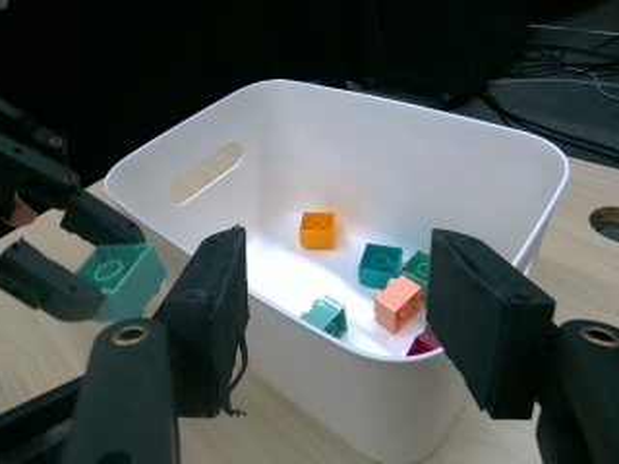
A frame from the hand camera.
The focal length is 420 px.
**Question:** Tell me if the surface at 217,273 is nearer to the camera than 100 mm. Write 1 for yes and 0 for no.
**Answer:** 1

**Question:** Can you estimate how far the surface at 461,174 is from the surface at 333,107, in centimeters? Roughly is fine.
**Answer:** 11 cm.

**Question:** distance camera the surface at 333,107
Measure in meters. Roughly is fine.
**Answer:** 0.34 m.

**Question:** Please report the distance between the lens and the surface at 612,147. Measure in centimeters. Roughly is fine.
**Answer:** 148 cm.

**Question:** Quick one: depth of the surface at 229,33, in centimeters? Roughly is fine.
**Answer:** 123 cm.

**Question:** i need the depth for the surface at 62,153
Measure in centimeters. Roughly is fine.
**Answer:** 20 cm.

